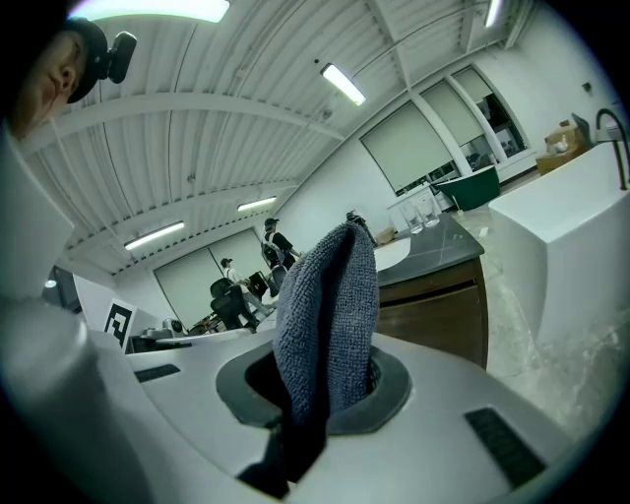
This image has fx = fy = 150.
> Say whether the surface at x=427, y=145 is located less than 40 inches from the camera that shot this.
no
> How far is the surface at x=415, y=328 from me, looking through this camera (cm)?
37.6 centimeters
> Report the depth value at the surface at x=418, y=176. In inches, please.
109.9 inches
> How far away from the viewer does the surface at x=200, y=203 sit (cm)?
240.1 centimeters
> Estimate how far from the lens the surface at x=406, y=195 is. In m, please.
2.764 meters
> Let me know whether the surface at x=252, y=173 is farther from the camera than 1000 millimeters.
yes
